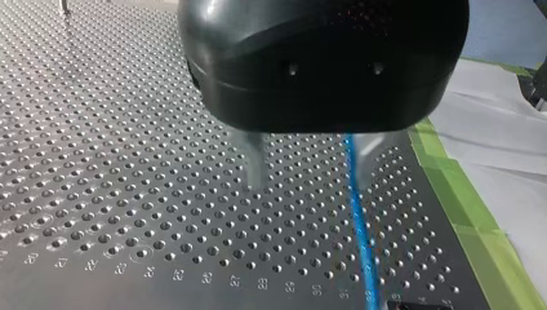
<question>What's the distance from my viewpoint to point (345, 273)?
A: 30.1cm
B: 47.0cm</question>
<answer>A</answer>
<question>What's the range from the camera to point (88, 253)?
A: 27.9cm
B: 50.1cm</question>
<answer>A</answer>
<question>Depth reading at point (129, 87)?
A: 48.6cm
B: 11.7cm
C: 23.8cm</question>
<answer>A</answer>
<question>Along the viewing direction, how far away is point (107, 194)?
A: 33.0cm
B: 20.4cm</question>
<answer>A</answer>
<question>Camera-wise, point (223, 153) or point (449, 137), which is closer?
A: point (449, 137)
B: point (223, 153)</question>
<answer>B</answer>
